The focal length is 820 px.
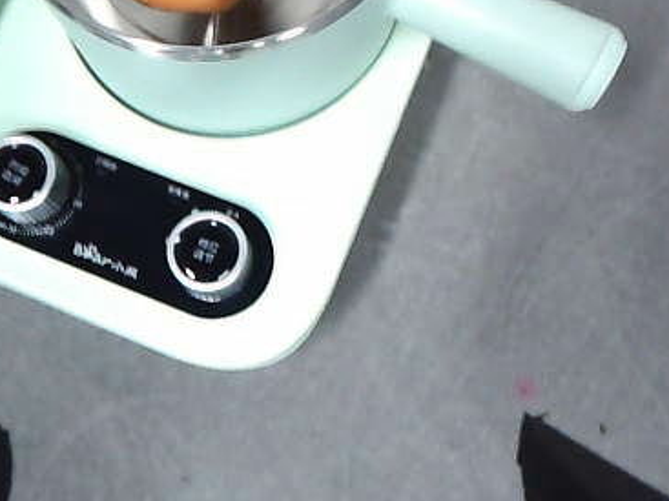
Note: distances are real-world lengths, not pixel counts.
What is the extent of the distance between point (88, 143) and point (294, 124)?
90 millimetres

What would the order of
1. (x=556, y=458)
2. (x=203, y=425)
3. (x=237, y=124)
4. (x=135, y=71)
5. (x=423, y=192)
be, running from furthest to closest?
(x=423, y=192)
(x=203, y=425)
(x=237, y=124)
(x=135, y=71)
(x=556, y=458)

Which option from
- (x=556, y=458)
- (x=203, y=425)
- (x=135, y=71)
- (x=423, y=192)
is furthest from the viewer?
(x=423, y=192)

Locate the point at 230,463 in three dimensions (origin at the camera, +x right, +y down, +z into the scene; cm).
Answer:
(-4.8, 9.9, 37.8)

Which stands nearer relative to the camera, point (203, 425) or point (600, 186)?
point (203, 425)

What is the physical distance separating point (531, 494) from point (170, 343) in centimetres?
23.7

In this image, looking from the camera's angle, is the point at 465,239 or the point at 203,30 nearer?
the point at 203,30

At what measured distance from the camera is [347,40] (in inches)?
11.89

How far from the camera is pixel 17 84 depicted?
1.159ft

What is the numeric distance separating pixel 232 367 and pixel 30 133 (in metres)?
0.13

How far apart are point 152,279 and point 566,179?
8.14 inches

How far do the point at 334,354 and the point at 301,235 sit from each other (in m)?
0.07

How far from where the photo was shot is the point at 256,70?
0.29 metres

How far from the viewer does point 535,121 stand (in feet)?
1.37

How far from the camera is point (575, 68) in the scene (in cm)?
29.3

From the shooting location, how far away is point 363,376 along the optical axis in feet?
1.28

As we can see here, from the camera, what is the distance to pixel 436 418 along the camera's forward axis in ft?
1.27

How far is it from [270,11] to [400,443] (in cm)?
20.1

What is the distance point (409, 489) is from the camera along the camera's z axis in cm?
37.9

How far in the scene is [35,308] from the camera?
0.39m

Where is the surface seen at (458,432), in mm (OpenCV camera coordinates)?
(57, 84, 385)

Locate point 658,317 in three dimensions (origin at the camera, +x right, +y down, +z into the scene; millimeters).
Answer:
(150, 31, 399)

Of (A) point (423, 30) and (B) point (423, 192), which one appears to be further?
(B) point (423, 192)
